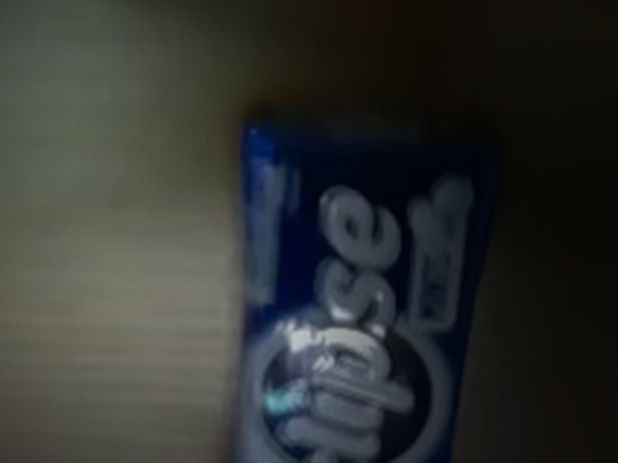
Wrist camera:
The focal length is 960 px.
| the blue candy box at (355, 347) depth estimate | 14.0 centimeters |
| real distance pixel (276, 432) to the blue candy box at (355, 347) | 1.8 centimeters |
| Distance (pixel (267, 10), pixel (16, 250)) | 5.8 centimeters |
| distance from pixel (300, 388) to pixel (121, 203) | 4.4 centimeters |
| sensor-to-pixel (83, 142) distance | 15.8 centimeters |
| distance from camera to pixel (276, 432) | 14.6 centimeters |
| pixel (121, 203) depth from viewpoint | 16.1 centimeters |
